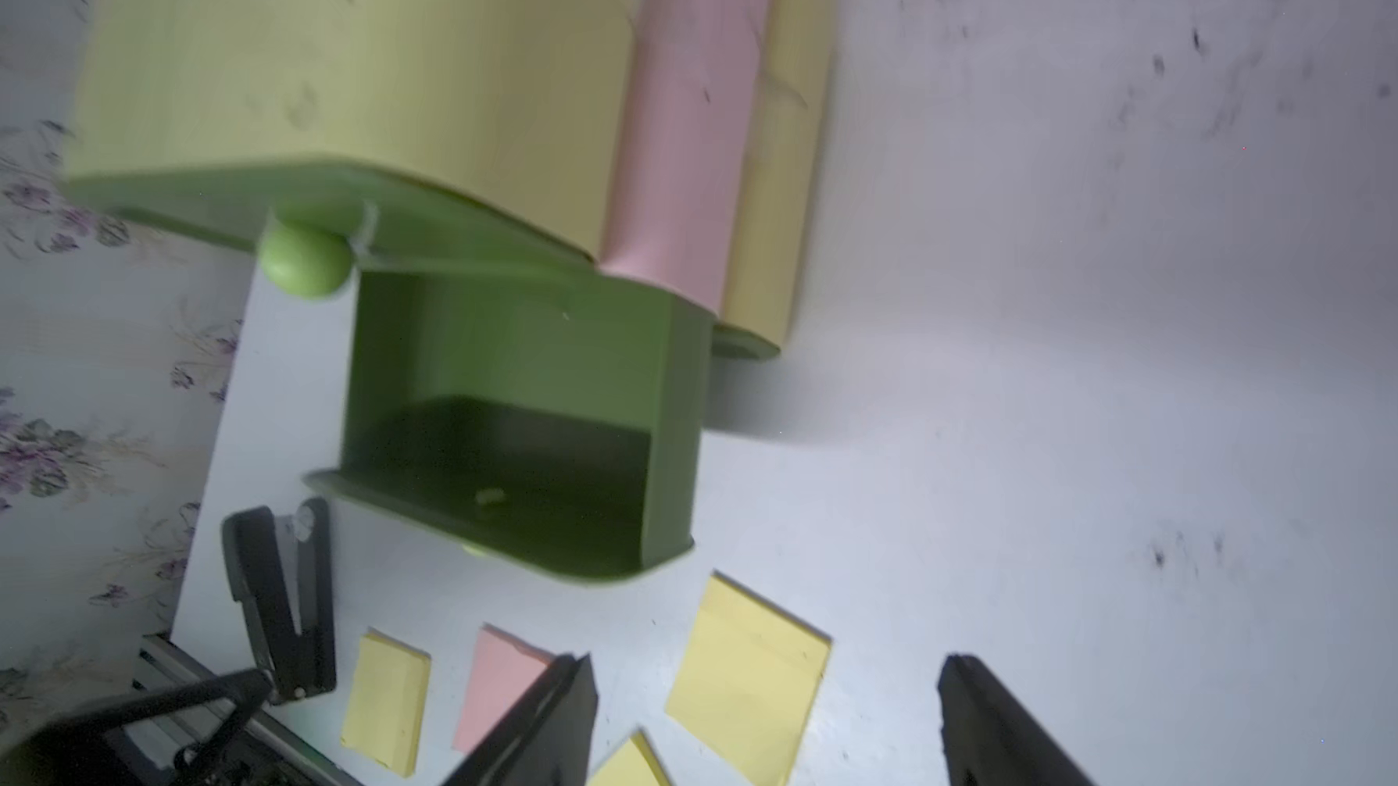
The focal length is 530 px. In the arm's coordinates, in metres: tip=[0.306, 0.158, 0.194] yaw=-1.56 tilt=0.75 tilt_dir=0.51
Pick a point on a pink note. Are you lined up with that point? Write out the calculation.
Pink note: at (508, 662)
Where the gripper would land if it went straight down: (906, 559)
Offset right in the picture ≈ -0.264 m
Offset up in the picture ≈ -0.078 m
Picture right, in the arm's axes = (cos(yaw), sin(yaw)) = (cos(-1.56), sin(-1.56)) = (0.011, -1.000)
Picture up, in the arm's axes = (-sin(yaw), cos(yaw)) = (1.000, 0.011)
Move = offset right * picture right + offset up * picture up = -0.264 * (0.011, -1.000) + (-0.078) * (1.000, 0.011) = (-0.081, 0.263) m
Target = tip + move = (0.306, 0.158) + (-0.081, 0.263) = (0.225, 0.421) m
Distance to move = sqrt((-0.081)^2 + 0.263^2) = 0.275 m
Lined up (within 0.02 m)? 0.275 >= 0.02, so no
